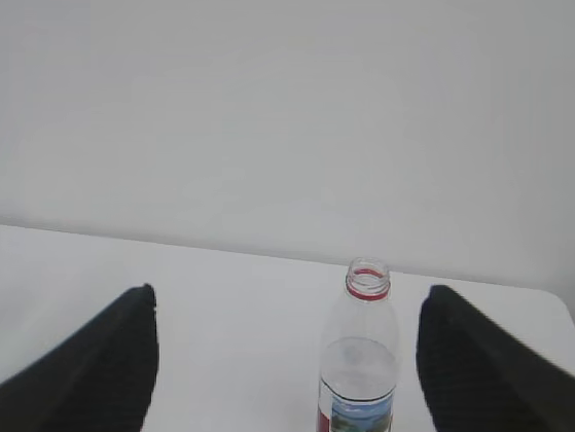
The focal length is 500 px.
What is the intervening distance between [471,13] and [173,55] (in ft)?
1.10

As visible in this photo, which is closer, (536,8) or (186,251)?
(536,8)

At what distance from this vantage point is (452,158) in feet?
1.99

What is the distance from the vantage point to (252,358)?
56.5cm

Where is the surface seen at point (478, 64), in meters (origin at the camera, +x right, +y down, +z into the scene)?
(0.206, -0.163, 0.539)

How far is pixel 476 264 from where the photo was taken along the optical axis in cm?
68.6

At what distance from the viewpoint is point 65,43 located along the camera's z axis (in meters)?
0.62

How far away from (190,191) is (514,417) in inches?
25.88

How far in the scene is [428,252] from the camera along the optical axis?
69.0 cm

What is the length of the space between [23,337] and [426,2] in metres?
0.58

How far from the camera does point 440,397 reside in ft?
0.35

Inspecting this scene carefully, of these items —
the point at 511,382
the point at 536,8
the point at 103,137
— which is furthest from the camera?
the point at 103,137

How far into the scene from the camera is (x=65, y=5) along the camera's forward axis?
59.1 cm

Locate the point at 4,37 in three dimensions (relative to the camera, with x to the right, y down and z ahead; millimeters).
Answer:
(-353, -223, 629)

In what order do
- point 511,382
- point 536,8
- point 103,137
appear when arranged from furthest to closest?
point 103,137
point 536,8
point 511,382

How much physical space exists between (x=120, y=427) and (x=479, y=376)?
0.07m

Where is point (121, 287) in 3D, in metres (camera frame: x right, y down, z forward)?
(-0.215, 0.093, 0.663)

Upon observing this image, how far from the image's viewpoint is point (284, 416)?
0.51 m

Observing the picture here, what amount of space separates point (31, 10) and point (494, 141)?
1.868 feet

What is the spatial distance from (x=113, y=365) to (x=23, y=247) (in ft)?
2.39

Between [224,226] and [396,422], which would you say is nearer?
[396,422]

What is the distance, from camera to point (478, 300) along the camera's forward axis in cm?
65.1

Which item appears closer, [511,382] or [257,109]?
[511,382]
